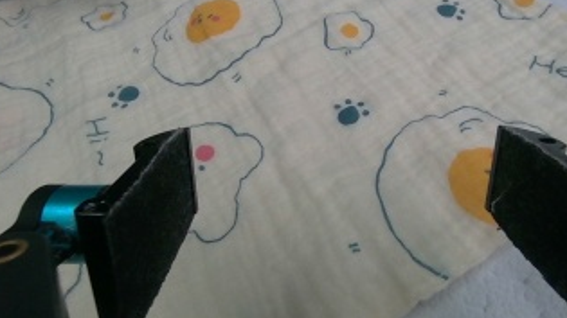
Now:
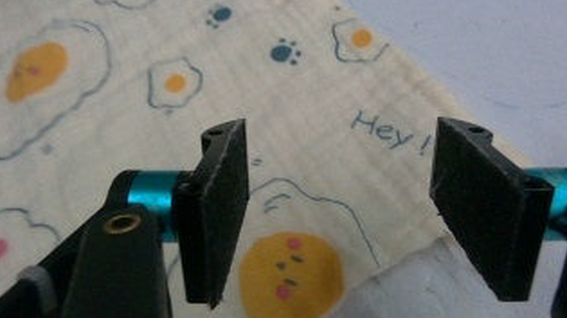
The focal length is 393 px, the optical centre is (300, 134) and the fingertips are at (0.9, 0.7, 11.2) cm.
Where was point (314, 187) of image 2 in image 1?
[504, 113]
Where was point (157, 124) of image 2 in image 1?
[338, 62]
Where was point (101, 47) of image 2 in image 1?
[270, 3]
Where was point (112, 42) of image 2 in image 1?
out of view
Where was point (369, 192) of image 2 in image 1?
[562, 118]
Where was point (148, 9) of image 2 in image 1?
out of view
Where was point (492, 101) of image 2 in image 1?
out of view
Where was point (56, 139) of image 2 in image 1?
[245, 70]
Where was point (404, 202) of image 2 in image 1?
out of view
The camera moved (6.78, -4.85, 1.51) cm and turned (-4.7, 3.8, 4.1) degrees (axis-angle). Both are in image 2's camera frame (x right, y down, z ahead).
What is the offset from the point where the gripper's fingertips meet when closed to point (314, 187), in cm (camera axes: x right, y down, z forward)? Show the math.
Match in image 1: (504, 113)
Lens distortion: small
With the camera's turn undone = (504, 113) rotated by (4.7, -3.8, -4.1) degrees = (471, 68)
Parallax in x = 471 - 314 = 157 px
Pixels from centre = 471 - 300 = 171 px
Depth = (focal length × move right - pixels from centre × move ahead) / parallax = (393 × 6.78 - 171 × 1.51) / 157 = (2664.54 - 258.21) / 157 = 2406.33 / 157 = 15.3 cm
Right of the camera = (x - centre x) × depth / focal length = (314 - 300) × 15.3 / 393 = 0.5 cm
Down from the camera = (y - centre y) × depth / focal length = (187 - 134) × 15.3 / 393 = 2.1 cm
Offset = (right, down, depth) - fingertips = (0.5, 2.1, 15.3) - (0.9, 0.7, 11.2) = (-0.4, 1.4, 4.1) cm
Would the fingertips close on that exact spot? no
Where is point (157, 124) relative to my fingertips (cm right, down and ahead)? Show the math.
Match in image 1: (338, 62)
Lens distortion: small
With the camera's turn undone = (338, 62) rotated by (4.7, -3.8, -4.1) degrees = (306, 27)
Parallax in x = 306 - 157 = 149 px
Pixels from centre = 306 - 300 = 6 px
Depth = (focal length × move right - pixels from centre × move ahead) / parallax = (393 × 6.78 - 6 × 1.51) / 149 = (2664.54 - 9.06) / 149 = 2655.48 / 149 = 17.8 cm
Right of the camera = (x - centre x) × depth / focal length = (157 - 300) × 17.8 / 393 = -6.5 cm
Down from the camera = (y - centre y) × depth / focal length = (124 - 134) × 17.8 / 393 = -0.5 cm
Offset = (right, down, depth) - fingertips = (-6.5, -0.5, 17.8) - (0.9, 0.7, 11.2) = (-7.4, -1.2, 6.6) cm
Would the fingertips close on that exact spot? no
